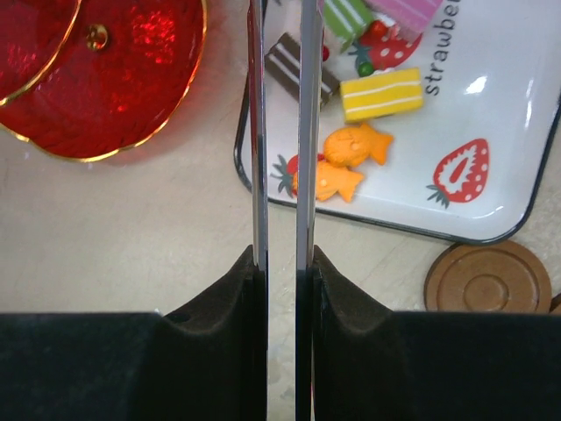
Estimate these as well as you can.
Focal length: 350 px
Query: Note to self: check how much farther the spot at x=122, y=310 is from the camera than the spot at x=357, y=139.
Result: 0.070 m
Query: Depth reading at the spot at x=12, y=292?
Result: 0.379 m
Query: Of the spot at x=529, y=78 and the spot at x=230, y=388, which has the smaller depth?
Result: The spot at x=230, y=388
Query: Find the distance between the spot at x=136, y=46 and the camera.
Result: 0.327 m
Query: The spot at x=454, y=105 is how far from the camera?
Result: 0.303 m
